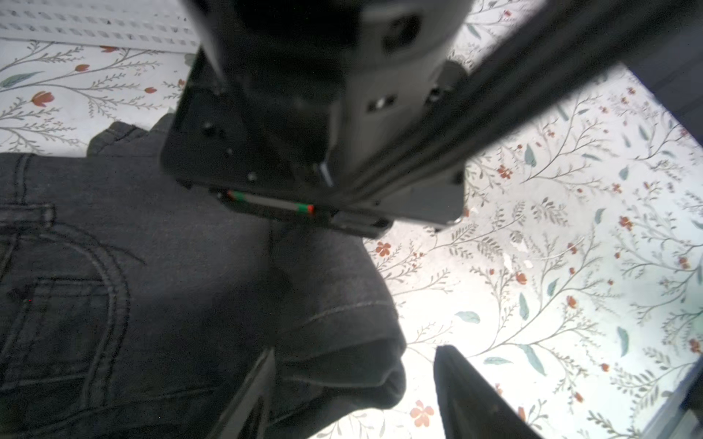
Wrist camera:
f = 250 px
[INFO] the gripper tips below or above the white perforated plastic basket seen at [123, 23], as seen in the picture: below
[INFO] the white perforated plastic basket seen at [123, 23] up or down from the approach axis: up
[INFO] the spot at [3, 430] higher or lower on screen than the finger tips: lower
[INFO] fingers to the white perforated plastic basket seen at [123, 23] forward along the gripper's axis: 21 centimeters
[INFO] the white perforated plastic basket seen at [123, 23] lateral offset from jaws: left 21 centimeters
